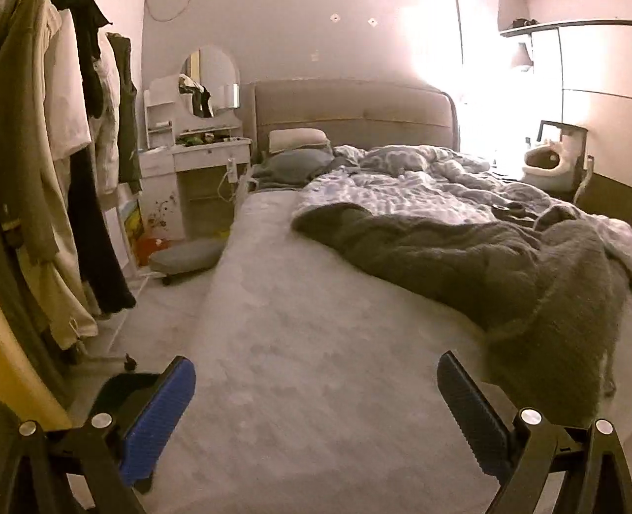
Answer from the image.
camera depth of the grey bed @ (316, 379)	0.3 metres
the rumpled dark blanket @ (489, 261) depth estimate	0.4 metres
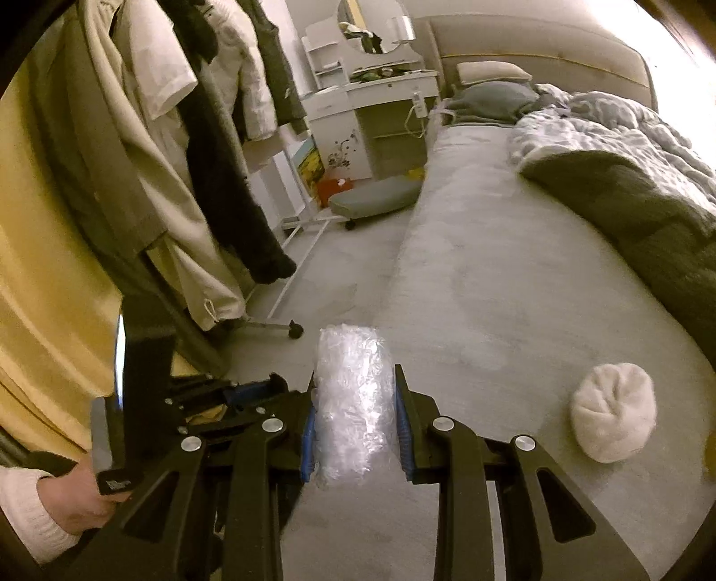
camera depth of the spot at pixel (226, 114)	0.5 metres
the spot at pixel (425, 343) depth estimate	0.2 metres
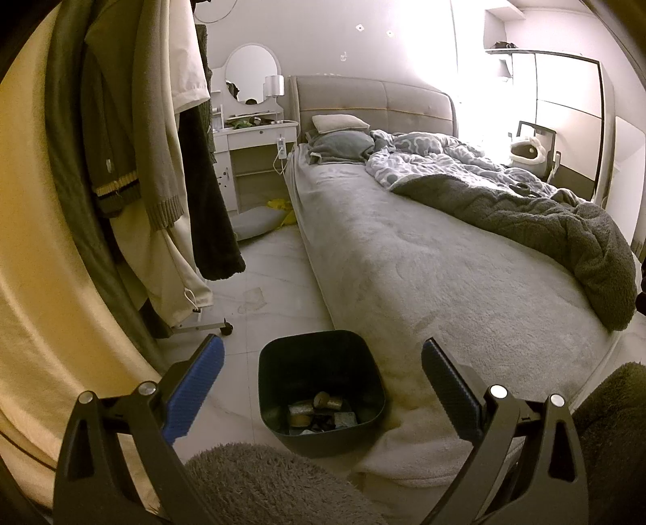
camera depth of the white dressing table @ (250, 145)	1.5 metres
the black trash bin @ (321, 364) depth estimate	0.6 metres
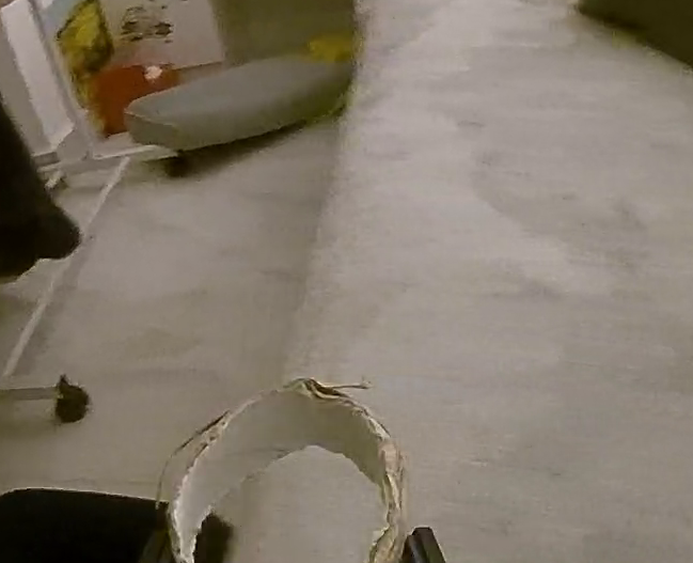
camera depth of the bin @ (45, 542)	0.4 metres
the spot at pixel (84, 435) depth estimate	0.8 metres
